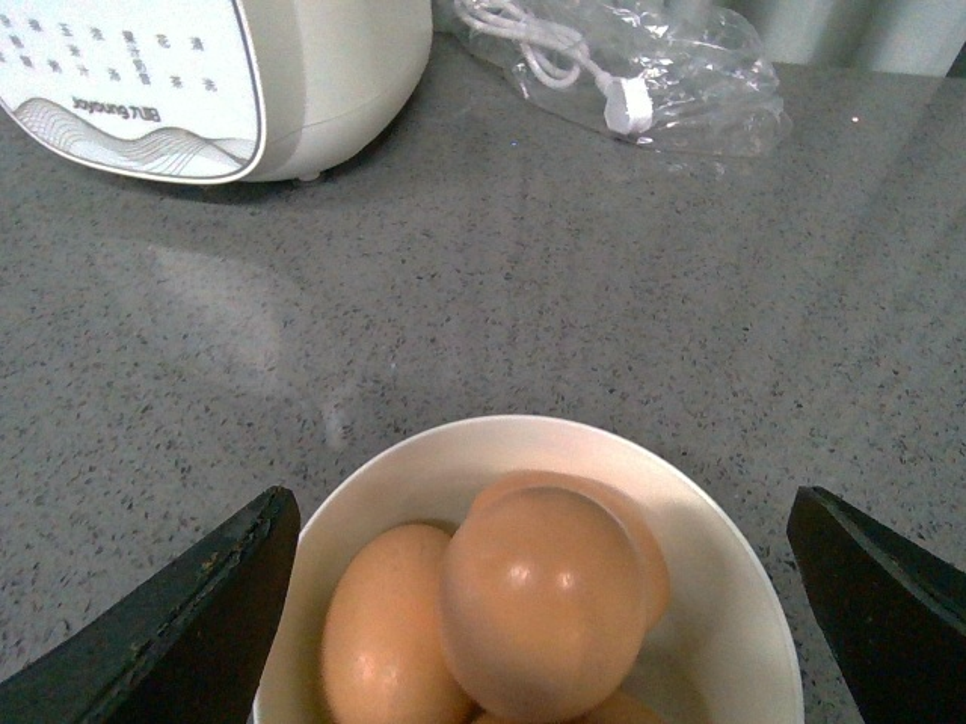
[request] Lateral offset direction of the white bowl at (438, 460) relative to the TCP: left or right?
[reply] Left
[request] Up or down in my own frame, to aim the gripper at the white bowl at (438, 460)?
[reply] Down
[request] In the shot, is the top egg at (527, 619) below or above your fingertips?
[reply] Below
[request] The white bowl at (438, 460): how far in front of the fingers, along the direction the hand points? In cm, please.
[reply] 5.4cm
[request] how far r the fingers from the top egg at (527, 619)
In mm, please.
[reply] 20mm
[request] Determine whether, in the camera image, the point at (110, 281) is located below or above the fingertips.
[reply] Above
